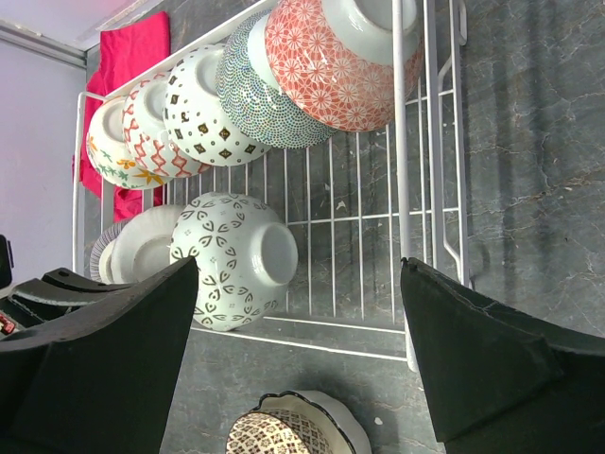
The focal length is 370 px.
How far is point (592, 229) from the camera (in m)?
0.245
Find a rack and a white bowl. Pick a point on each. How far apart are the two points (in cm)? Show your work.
Rack: at (436, 224), depth ≈ 20.6 cm
White bowl: at (242, 248), depth ≈ 27.9 cm
Gap in the image plane ≈ 12.1 cm
Depth gap = 27.9 − 20.6 = 7.3 cm
Straight-line distance = √(gap in the image plane² + depth gap²) = √(12.1² + 7.3²) = 14.1 cm
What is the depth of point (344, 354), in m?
0.359
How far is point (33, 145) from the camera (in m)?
0.719
